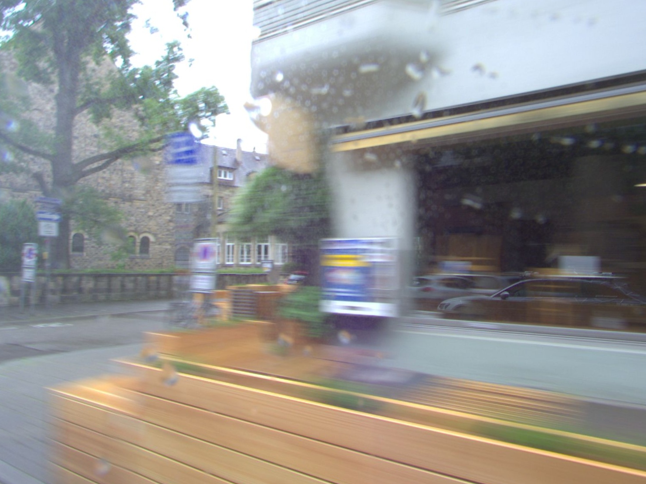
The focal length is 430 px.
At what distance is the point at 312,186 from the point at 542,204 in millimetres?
7265

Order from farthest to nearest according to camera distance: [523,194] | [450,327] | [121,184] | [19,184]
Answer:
[121,184]
[19,184]
[523,194]
[450,327]

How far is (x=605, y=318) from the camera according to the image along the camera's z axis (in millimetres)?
7366

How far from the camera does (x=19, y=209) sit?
93.6ft

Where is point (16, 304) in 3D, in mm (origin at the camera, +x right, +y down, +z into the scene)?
(-10659, 2088, 14735)

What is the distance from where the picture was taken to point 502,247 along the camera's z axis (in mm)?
14727

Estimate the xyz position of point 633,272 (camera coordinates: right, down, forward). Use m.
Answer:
(5.17, 0.49, 7.17)

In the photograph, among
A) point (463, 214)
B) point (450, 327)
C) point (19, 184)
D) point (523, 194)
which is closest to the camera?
point (450, 327)

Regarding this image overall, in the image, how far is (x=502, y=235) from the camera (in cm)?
1475

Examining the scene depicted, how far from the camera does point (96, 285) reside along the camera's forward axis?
17313mm

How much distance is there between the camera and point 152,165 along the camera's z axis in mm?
35269

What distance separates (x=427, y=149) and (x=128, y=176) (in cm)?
3311

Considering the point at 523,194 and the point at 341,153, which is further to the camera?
the point at 523,194

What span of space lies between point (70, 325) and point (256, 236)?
6282mm

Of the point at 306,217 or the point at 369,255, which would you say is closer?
the point at 369,255

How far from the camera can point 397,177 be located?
6.01 meters

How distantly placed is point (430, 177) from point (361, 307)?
7569 mm

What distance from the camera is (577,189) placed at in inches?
414

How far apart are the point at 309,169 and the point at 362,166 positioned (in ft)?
2.64

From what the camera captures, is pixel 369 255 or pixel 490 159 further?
pixel 490 159

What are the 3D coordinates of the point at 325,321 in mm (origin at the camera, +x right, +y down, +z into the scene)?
(39, 1098, 6108)

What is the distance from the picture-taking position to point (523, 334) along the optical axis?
5.07 m

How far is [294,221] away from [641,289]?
19.1ft
